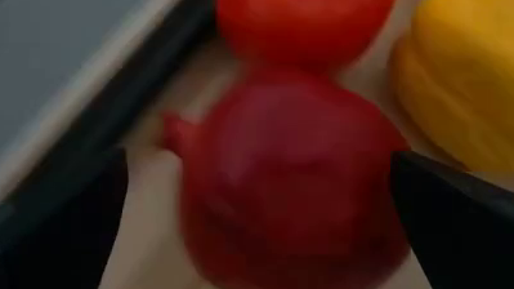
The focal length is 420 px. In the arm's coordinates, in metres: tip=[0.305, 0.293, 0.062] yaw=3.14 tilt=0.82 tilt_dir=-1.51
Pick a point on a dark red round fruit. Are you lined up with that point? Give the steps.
Dark red round fruit: pixel (294, 190)
Spot straight below the gripper: (267, 171)
Error right in the image ~ 0.007 m
Error up in the image ~ -0.006 m
Image right, in the arm's axes = (cos(yaw), sin(yaw)) = (cos(3.14), sin(3.14)) = (-1.000, 0.002)
Image up, in the arm's axes = (-sin(yaw), cos(yaw)) = (-0.002, -1.000)
Move = error right * image right + error up * image up = 0.007 * (-1.000, 0.002) + (-0.006) * (-0.002, -1.000) = (-0.007, 0.006) m
New position = tip + move = (0.305, 0.293) + (-0.007, 0.006) = (0.298, 0.299) m
Distance to move = sqrt((-0.007)**2 + 0.006**2) = 0.009 m
Lined up (within 0.02 m)? 0.009 < 0.02, so yes
